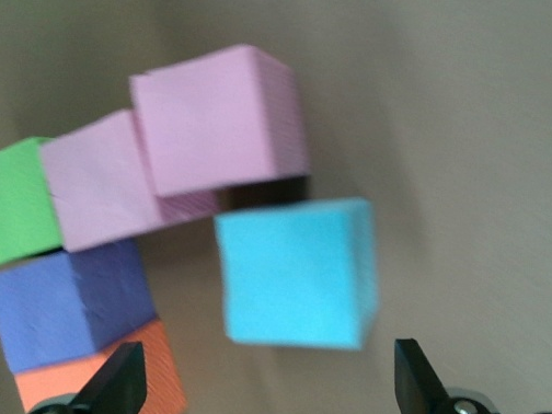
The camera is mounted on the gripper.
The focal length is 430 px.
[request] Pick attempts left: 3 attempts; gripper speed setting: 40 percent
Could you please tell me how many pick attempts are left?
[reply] There are 3 attempts left.
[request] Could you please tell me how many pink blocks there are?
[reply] There are two pink blocks.
[request] What's the length of the vector from the surface at (532, 296) to the surface at (73, 24)?
[reply] Estimated: 32.8 cm.
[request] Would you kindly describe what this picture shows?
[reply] It shows a slightly blurry group of green, pink, dark blue, orange and light blue blocks on a plain greyish-brown surface, with dark gripper fingers at the bottom edge.
[request] Need depth of the surface at (538, 43) from the camera.
[reply] Roughly 19.4 cm.
[request] Find the depth of the light blue block at (296, 274).
[reply] About 18.9 cm from the camera.
[request] If you measured straight from the light blue block at (296, 274) to the surface at (538, 43) with a ruler, what would you get?
[reply] I'd say 16.0 cm.
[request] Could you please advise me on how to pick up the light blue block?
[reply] Please grip it gently on two opposite sides and lift it slowly, so that the neighbouring blocks aren't knocked.
